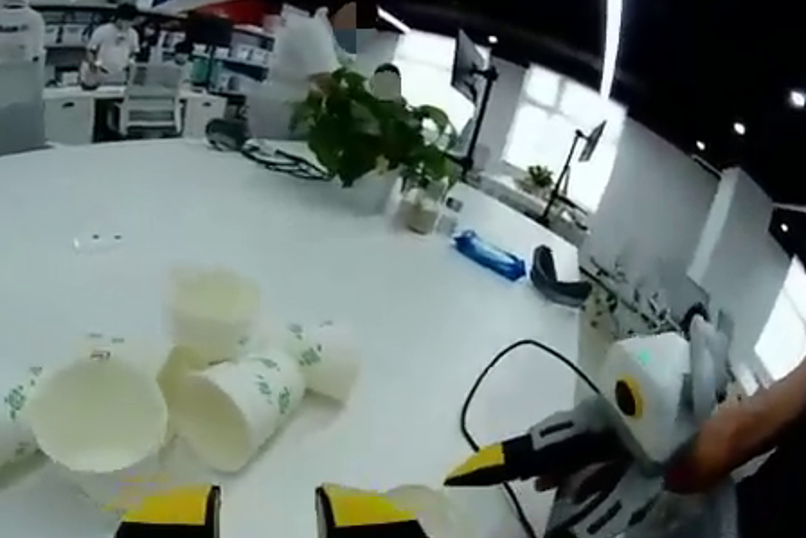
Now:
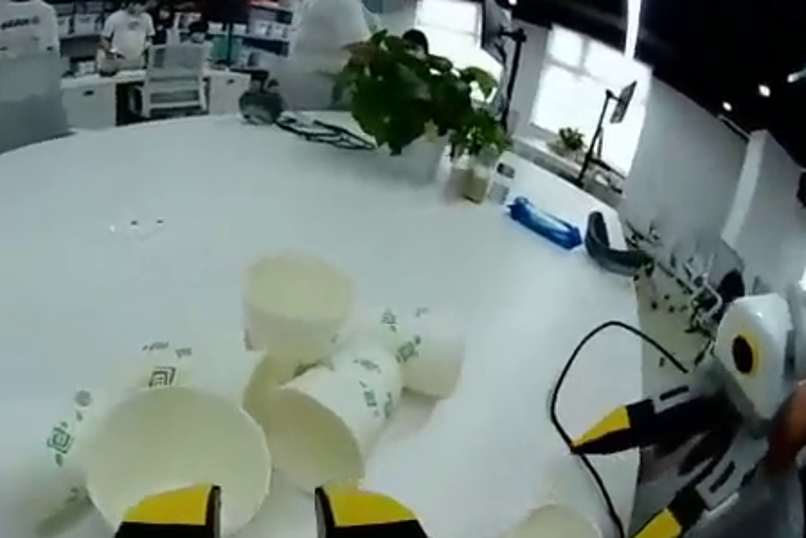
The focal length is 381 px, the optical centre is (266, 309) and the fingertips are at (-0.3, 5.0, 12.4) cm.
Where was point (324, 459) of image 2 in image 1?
[222, 435]
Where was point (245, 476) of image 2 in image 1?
[145, 435]
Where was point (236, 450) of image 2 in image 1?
[144, 417]
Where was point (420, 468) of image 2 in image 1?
[324, 459]
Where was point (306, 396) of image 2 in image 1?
[212, 383]
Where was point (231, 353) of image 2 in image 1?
[155, 344]
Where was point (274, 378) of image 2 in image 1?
[187, 365]
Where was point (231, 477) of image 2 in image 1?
[137, 436]
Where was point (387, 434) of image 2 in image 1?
[292, 427]
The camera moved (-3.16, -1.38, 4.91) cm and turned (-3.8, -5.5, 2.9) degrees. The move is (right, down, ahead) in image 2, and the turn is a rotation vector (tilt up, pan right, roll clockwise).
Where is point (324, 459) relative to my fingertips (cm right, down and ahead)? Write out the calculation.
Same point in image 1: (222, 435)
Lens distortion: too large to triangulate
Depth: about 19.3 cm
Right of the camera: about 3.1 cm
Down from the camera: about 8.1 cm
From the fingertips = (right, down, depth) - fingertips = (3.1, 8.1, 19.3) - (-0.3, 5.0, 12.4) = (3.4, 3.1, 6.9) cm
If I closed now, would that point be between the fingertips? no
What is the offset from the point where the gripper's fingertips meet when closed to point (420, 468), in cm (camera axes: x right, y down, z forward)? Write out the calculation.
Same point in image 1: (324, 459)
Lens distortion: too large to triangulate
Depth: about 22.8 cm
Right of the camera: about 10.4 cm
Down from the camera: about 10.8 cm
From the fingertips = (right, down, depth) - fingertips = (10.4, 10.8, 22.8) - (-0.3, 5.0, 12.4) = (10.7, 5.8, 10.4) cm
If I closed now, would that point be between the fingertips? no
